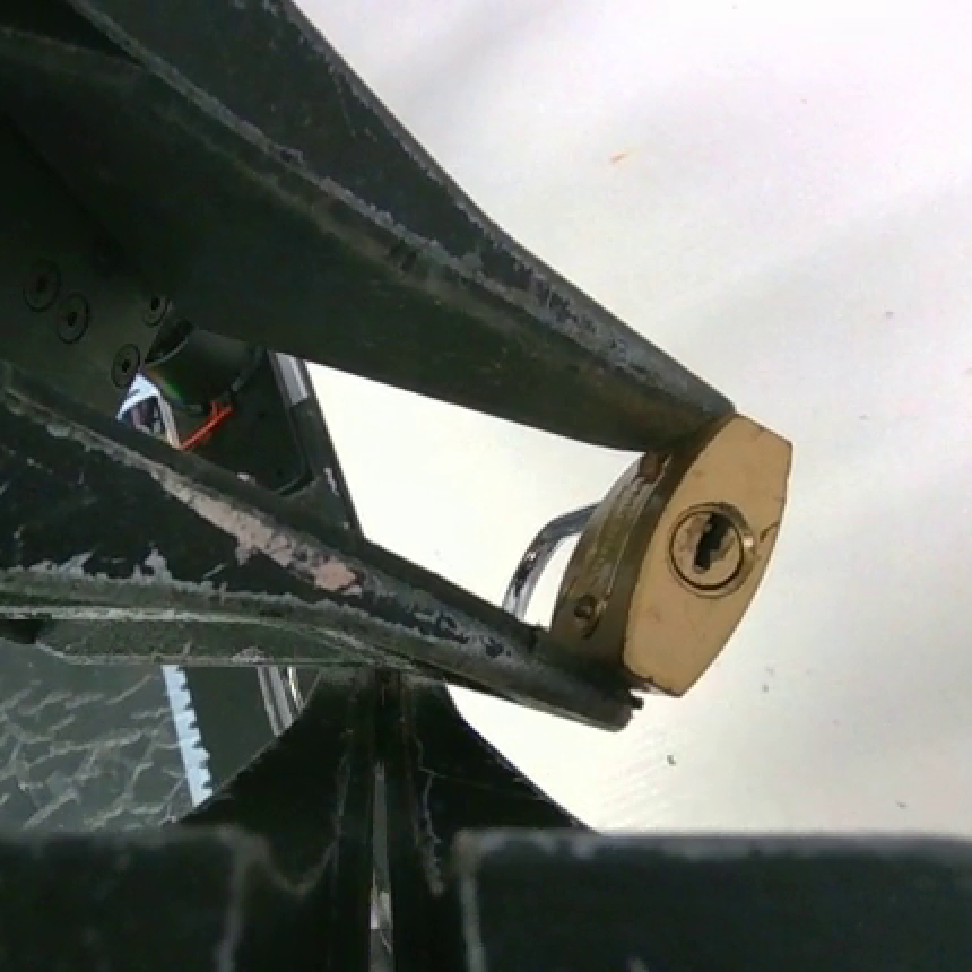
1. 2 in: is the brass padlock-like block near (x=681, y=532) wider than that? Yes or no?
no
2. How long is the brass padlock-like block near (x=681, y=532), measured along its longest visible side in inches? Roughly is fine.
1 in
